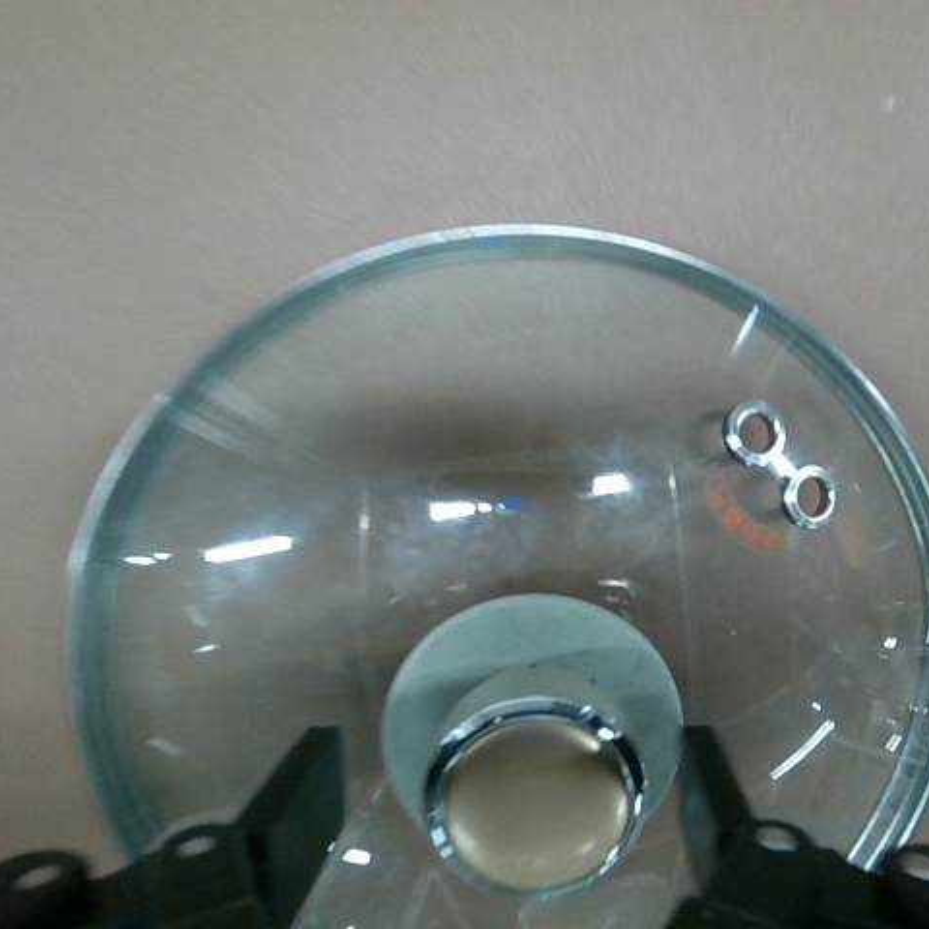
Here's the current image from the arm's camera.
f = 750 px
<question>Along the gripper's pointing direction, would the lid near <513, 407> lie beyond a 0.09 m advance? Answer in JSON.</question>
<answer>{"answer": false}</answer>
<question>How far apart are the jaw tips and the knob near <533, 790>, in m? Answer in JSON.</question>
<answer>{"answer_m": 0.017}</answer>
